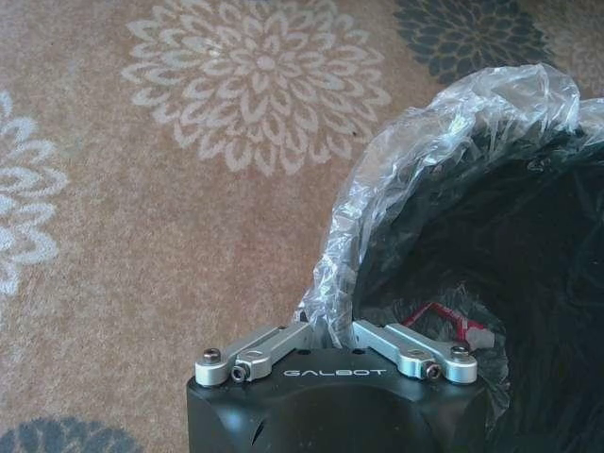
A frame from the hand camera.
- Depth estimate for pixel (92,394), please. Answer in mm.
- About 426 millimeters
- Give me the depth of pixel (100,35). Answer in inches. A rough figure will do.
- About 24 inches
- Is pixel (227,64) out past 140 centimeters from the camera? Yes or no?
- No
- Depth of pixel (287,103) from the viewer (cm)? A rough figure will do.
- About 63 centimeters
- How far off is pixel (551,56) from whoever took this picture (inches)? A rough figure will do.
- About 33 inches
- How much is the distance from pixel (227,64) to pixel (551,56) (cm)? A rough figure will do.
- About 72 centimeters
